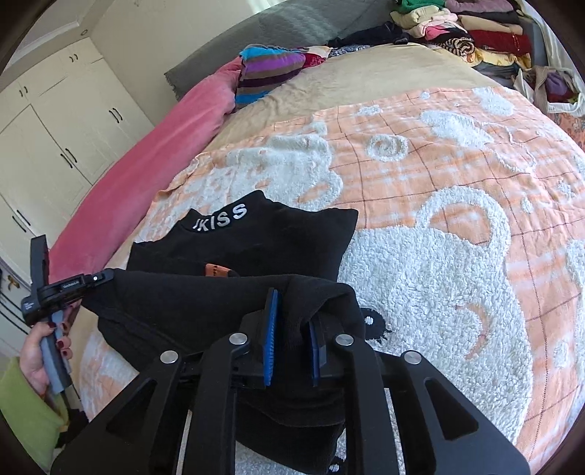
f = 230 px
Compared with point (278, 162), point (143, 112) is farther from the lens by 1686 mm.
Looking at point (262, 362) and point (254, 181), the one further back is point (254, 181).
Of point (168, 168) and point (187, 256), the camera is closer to point (187, 256).
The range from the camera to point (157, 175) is 582 mm.
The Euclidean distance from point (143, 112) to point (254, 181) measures 2900 mm.
